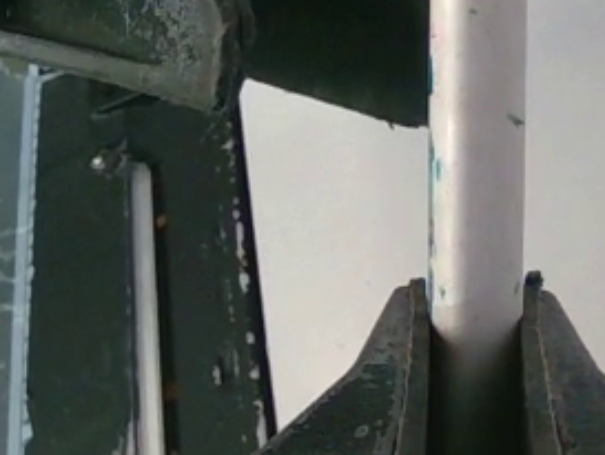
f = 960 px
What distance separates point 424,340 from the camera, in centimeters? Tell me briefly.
Measured from the camera, point 424,340 is 11.9 cm away.
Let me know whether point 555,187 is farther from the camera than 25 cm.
Yes
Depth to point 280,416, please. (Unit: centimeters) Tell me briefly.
The depth of point 280,416 is 41.9 cm.
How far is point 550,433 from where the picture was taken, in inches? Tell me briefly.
Point 550,433 is at a depth of 3.5 in.
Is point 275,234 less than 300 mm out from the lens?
No
